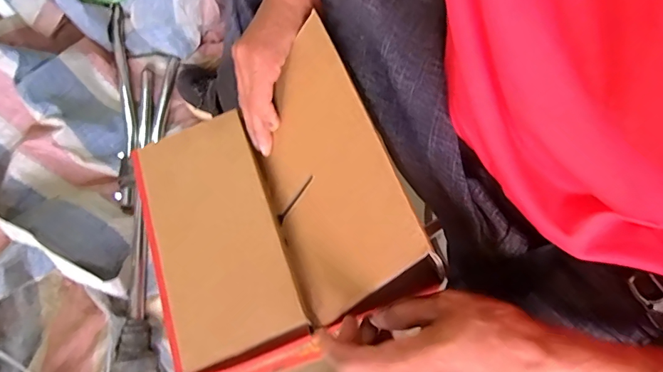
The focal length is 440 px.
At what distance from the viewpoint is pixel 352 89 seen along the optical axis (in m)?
0.353

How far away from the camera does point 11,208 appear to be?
73.8 centimetres

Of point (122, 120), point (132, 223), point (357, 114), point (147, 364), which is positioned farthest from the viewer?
point (122, 120)

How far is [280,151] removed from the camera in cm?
43.8

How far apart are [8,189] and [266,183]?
0.551m

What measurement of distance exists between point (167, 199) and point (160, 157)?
0.150 ft

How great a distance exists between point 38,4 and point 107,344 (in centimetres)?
62.6

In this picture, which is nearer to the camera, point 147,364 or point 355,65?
point 355,65

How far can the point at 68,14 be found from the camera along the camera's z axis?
82.6cm

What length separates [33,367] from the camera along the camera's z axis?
664mm

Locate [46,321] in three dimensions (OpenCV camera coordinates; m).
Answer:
(-0.455, 0.217, 0.713)

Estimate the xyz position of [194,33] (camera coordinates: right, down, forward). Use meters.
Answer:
(-0.280, -0.313, 0.902)

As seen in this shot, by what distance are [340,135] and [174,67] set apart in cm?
66.9

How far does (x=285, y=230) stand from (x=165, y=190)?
0.130 meters

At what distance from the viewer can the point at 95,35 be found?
886 mm

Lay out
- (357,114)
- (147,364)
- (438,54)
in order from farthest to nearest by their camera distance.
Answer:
(147,364) > (438,54) > (357,114)

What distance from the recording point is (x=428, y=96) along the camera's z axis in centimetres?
38.8

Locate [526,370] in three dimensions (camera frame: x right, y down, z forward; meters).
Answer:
(0.123, 0.116, 0.274)

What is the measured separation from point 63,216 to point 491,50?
74.0cm

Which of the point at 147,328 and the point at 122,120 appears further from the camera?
the point at 122,120

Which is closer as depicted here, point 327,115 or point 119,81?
point 327,115

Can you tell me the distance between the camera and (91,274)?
2.151 ft

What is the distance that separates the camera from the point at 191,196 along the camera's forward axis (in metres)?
0.461
